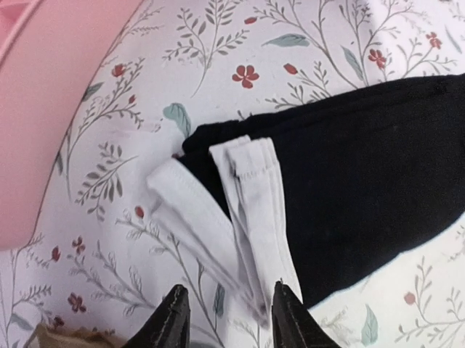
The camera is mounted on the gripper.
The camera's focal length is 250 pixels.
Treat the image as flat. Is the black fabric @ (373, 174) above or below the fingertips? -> above
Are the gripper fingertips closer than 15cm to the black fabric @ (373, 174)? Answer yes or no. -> yes
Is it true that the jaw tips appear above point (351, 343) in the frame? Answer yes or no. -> yes
